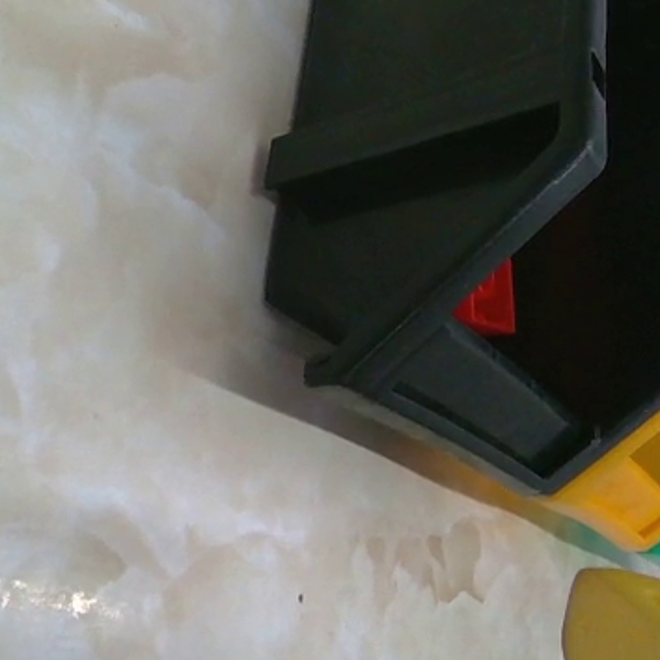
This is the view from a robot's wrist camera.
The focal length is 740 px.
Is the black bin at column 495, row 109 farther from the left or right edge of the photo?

left

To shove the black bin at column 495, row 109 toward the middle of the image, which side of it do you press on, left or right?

right

